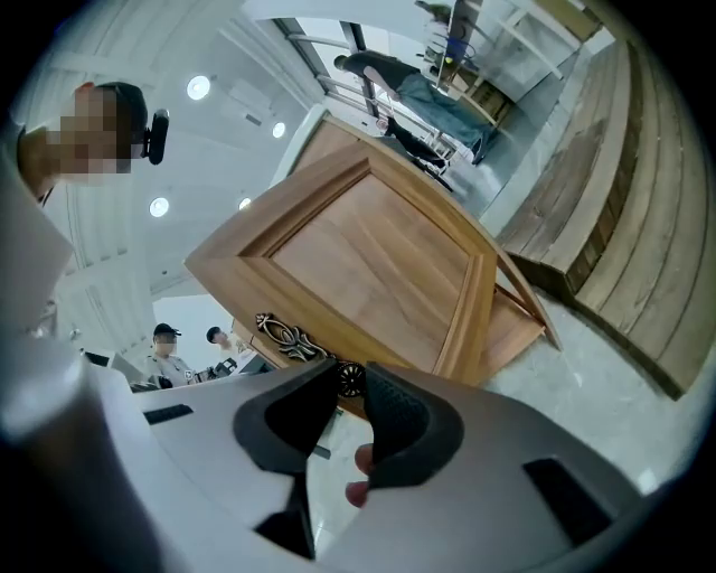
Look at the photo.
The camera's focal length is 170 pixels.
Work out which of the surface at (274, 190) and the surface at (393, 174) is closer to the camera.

surface at (274, 190)

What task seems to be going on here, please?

Gripping a cabinet door's handle or knob

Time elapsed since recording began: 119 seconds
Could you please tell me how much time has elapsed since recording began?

119 seconds have elapsed since recording began.

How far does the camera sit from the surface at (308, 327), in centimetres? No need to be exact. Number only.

12

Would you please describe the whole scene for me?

A gripper with dark jaws is at the decorative metal fitting of a wooden cabinet with a panelled door, seen through a tilted fisheye lens. Several people are around the bright room, some wearing dark caps, and their faces are blurred where they would show. Wooden planks in a stepped shape are on the right, and round lights shine from the white ceiling.

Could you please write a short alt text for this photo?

A fisheye view of a gripper in a bright indoor space, reaching for the ornate fitting on a wooden cabinet door.

